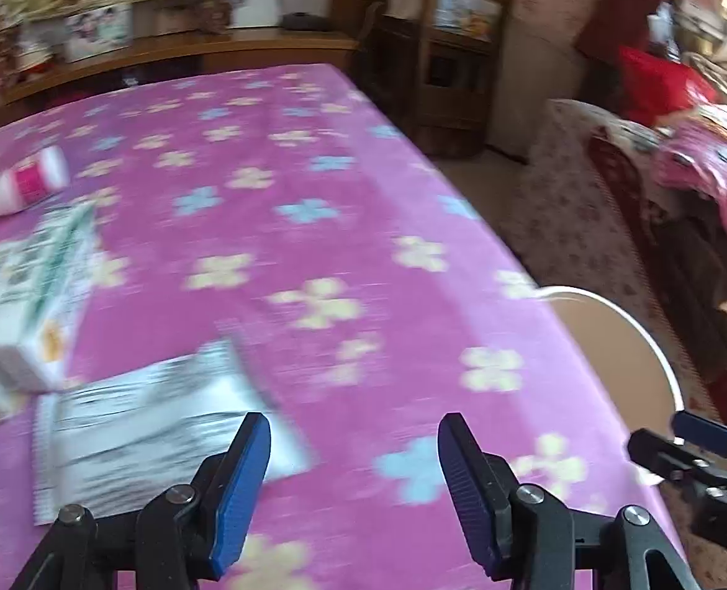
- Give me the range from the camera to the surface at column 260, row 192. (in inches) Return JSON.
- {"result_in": 12.3}
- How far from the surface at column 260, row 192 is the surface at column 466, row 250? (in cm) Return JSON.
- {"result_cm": 18.0}
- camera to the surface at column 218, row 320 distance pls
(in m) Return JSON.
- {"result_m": 0.216}
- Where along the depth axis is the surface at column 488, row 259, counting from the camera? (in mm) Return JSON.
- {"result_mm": 301}
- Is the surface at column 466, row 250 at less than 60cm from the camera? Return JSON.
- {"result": true}
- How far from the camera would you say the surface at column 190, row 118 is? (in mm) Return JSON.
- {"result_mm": 416}
